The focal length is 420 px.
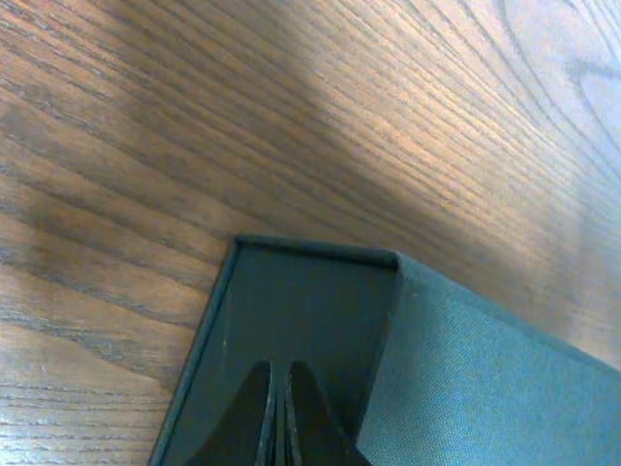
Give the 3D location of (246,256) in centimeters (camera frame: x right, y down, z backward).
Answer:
(-2.3, 0.8, -14.6)

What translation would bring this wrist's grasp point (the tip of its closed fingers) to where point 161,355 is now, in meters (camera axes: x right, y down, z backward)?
(-0.044, 0.009, -0.048)

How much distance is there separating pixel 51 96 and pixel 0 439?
0.101 meters

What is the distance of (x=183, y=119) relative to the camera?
142 mm

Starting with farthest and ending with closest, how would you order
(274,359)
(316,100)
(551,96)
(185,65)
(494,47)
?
(551,96) > (494,47) > (316,100) > (185,65) > (274,359)

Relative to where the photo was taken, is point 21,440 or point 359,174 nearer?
point 21,440

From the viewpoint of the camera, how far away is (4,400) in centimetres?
11.5

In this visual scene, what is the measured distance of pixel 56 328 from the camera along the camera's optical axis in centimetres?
12.2

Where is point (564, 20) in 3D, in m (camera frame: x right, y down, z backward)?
(0.177, -0.149, -0.305)

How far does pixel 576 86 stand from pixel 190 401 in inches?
13.42

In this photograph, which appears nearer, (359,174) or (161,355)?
(161,355)

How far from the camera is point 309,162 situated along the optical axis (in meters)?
0.177

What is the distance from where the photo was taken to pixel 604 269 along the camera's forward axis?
37.7cm

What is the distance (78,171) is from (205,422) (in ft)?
0.289

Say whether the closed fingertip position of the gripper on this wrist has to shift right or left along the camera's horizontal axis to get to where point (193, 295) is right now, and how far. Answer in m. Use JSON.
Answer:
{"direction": "left", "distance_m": 0.034}

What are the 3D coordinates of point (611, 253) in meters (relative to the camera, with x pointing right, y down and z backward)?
(0.260, 0.017, -0.382)

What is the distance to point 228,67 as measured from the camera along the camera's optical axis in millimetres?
152

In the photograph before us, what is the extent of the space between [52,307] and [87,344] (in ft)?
0.053

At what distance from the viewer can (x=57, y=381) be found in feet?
0.403

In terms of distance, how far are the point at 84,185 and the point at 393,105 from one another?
14.4 centimetres

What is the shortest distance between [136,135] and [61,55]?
31mm

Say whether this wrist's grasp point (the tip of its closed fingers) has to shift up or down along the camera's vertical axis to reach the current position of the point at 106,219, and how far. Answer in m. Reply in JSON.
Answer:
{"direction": "up", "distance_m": 0.038}

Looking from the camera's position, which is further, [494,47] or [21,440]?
[494,47]

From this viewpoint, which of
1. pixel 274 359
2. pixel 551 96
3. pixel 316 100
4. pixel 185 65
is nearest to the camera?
pixel 274 359

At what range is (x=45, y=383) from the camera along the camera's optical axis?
0.121m

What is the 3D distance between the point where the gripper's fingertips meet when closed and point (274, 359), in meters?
0.022

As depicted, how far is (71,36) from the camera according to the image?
0.120m
